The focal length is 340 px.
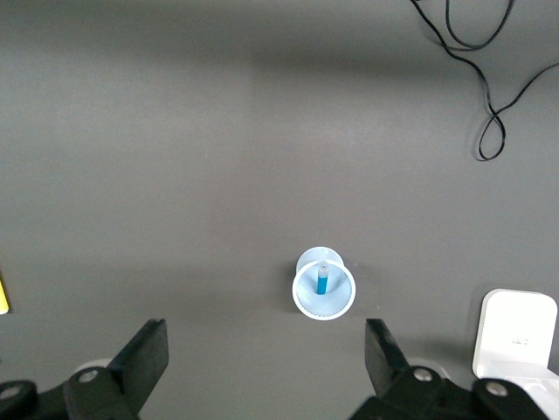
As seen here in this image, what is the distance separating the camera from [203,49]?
21.43 inches

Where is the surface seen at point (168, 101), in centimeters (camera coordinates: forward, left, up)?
(55.4, 18.7, 18.1)

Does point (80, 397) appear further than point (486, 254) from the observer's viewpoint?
No

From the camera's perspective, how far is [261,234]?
57.6 centimetres

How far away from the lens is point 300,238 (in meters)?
0.57

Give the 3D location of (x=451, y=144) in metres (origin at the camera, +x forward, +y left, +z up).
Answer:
(0.554, -0.279, 0.110)

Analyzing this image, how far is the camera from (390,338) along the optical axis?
0.431ft

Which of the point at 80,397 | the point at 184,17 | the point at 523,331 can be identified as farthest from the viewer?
the point at 523,331

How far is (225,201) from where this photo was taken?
0.57 m

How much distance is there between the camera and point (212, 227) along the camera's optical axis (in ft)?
1.89

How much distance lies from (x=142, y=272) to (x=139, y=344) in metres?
0.50

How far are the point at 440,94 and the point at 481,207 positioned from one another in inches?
7.87

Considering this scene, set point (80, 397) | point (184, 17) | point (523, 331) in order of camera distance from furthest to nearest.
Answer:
point (523, 331), point (184, 17), point (80, 397)

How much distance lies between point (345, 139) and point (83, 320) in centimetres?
55.6

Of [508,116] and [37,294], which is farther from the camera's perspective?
[37,294]

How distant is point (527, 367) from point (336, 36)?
2.088 ft

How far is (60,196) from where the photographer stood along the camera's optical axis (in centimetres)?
57.4

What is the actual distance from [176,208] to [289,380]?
36.3cm

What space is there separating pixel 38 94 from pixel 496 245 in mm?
809

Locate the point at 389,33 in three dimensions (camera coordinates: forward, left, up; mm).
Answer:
(538, -172, 284)

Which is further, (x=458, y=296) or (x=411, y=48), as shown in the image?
(x=458, y=296)

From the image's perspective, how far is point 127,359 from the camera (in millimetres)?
119

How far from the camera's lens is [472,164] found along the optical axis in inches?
21.93
